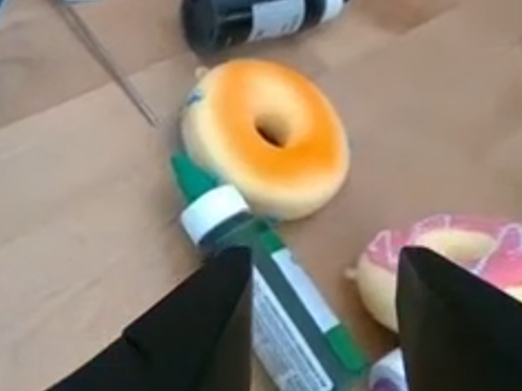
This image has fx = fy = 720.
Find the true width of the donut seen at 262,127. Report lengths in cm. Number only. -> 8.1
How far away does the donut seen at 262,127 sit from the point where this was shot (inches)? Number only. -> 13.6
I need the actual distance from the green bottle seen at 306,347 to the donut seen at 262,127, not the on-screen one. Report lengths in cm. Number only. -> 11.4
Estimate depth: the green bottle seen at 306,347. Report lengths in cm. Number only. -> 27.3
